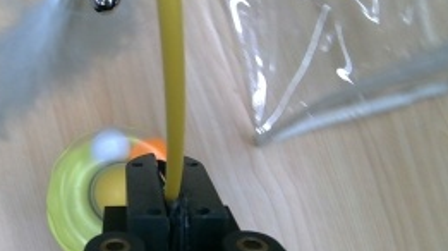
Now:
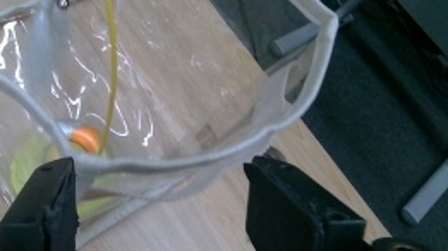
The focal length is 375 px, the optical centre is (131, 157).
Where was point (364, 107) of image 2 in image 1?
out of view
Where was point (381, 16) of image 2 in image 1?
out of view
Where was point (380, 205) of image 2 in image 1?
out of view
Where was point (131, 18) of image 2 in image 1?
out of view
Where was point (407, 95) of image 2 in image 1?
out of view
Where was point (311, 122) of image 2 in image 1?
out of view
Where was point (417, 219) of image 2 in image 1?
out of view
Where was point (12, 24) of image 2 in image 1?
out of view
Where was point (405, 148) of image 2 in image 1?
out of view
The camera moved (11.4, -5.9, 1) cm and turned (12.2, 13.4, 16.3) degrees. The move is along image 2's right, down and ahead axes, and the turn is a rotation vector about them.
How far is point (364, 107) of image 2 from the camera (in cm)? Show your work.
Same point in image 1: out of view, so can't triangulate
Depth ≈ 151.4 cm
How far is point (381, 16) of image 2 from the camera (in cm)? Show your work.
Same point in image 1: out of view, so can't triangulate
Depth ≈ 176.8 cm
